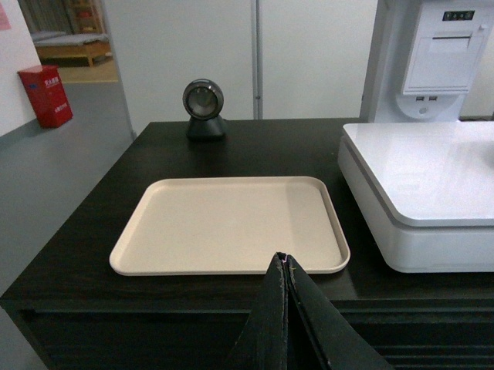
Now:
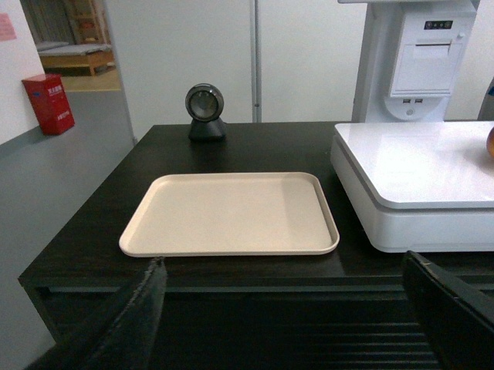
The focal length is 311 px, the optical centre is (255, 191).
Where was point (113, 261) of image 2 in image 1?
[104, 280]
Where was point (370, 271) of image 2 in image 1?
[384, 293]
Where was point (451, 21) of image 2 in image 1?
[472, 12]
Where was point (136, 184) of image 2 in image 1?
[130, 189]
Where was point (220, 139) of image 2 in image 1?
[220, 139]
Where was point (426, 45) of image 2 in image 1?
[444, 38]
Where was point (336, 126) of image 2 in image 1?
[345, 126]
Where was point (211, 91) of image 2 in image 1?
[210, 87]
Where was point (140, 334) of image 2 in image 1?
on the gripper
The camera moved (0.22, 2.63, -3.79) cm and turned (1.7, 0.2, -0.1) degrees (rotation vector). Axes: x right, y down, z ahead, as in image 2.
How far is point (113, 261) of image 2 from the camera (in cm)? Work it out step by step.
Match in image 1: (104, 280)
Lens distortion: small
Without the rotation = (104, 280) rotated by (-1.7, -0.2, 0.1) degrees = (101, 290)
Disparity in y = 290 - 261 = 29 px
Pixels from centre = 290 - 191 = 99 px
Depth = (focal length * move down - pixels from centre * move ahead) / disparity = (311 * 2.63 - 99 * (-3.79)) / 29 = (817.93 - (-375.21)) / 29 = 1193.14 / 29 = 41.1 cm
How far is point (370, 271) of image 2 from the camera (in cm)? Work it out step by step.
Match in image 1: (384, 293)
Lens distortion: small
Without the rotation = (384, 293) rotated by (-1.7, -0.2, 0.1) degrees = (384, 303)
Disparity in y = 303 - 271 = 32 px
Pixels from centre = 303 - 191 = 112 px
Depth = (focal length * move down - pixels from centre * move ahead) / disparity = (311 * 2.63 - 112 * (-3.79)) / 32 = (817.93 - (-424.48)) / 32 = 1242.41 / 32 = 38.8 cm
